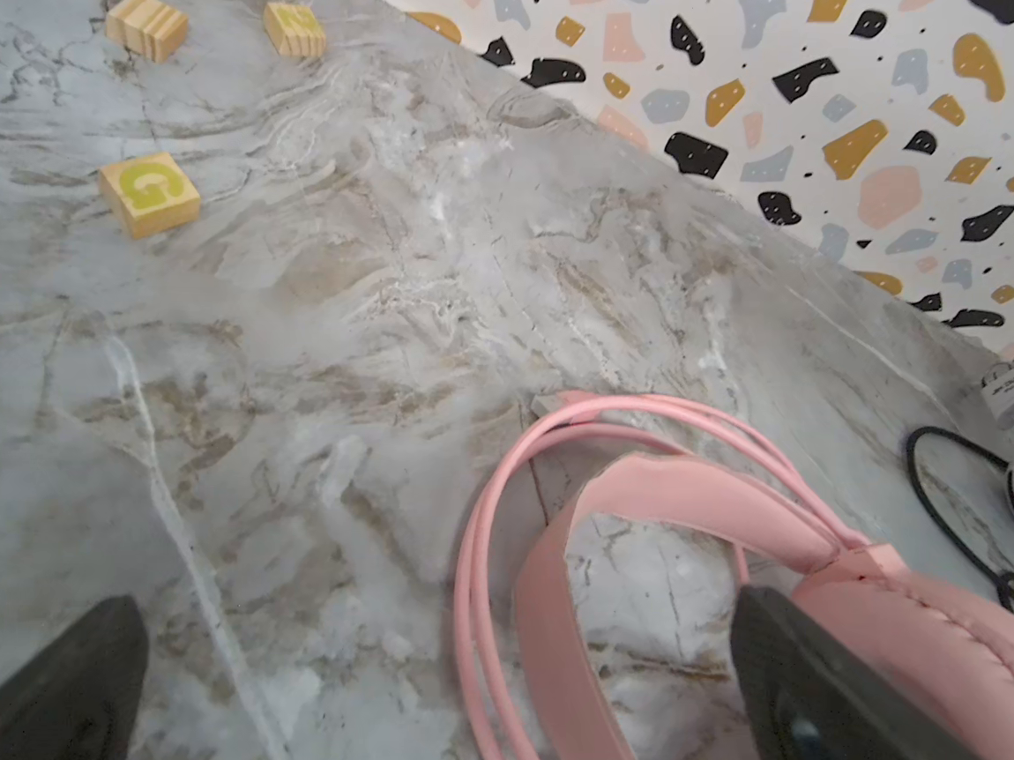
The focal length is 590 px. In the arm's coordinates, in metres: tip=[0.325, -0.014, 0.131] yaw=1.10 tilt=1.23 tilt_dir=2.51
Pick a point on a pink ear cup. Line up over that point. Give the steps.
Pink ear cup: pixel (962, 660)
Where the gripper would land: (268, 745)
Error right in the image ≈ 0.206 m
Error up in the image ≈ 0.018 m
Image right, in the arm's axes = (cos(yaw), sin(yaw)) = (cos(1.10), sin(1.10)) = (0.454, 0.891)
Image up, in the arm's axes = (-sin(yaw), cos(yaw)) = (-0.891, 0.454)
Move = error right × image right + error up × image up = 0.206 × (0.454, 0.891) + 0.018 × (-0.891, 0.454) = (0.077, 0.192) m
Target = tip + move = (0.325, -0.014) + (0.077, 0.192) = (0.402, 0.178) m
Distance to move = √(0.077² + 0.192²) = 0.207 m
Lined up before the move (within 0.02 m)? 0.207 ≥ 0.02, so no
